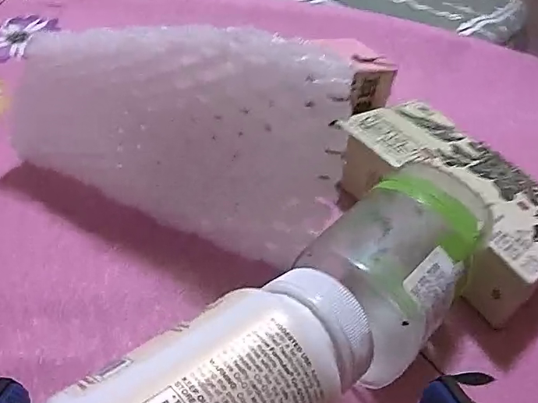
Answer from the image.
Splitting the image down the middle, would the right piece hold more or less of the pink box at 367,72 than the left piece?
(A) less
(B) more
B
Pulling the pink box at 367,72 to centre it in the picture: is the leading edge its left or right side?
(A) left
(B) right
A
